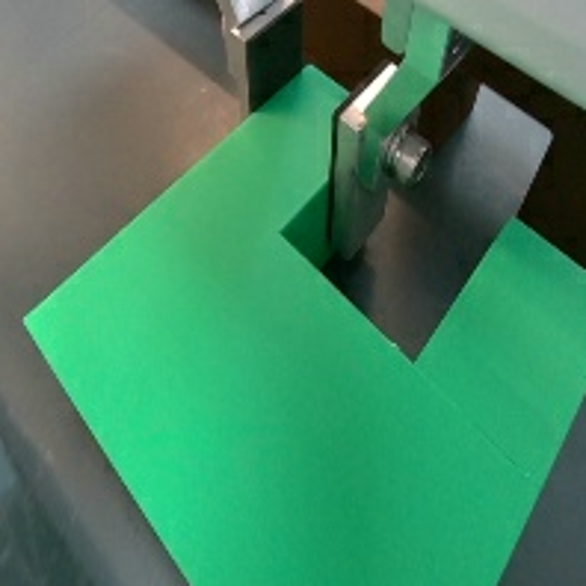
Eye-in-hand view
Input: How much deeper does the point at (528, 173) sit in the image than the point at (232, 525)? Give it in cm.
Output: It's 8.1 cm farther away.
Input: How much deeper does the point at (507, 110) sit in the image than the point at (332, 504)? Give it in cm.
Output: It's 9.4 cm farther away.
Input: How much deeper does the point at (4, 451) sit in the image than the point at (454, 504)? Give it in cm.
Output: It's 2.2 cm farther away.
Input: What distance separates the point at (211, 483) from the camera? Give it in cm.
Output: Around 9.5 cm.
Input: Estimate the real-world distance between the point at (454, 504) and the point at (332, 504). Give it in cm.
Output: Estimated: 2.4 cm.
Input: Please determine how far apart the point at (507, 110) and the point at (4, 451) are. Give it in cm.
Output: Roughly 19.5 cm in a straight line.
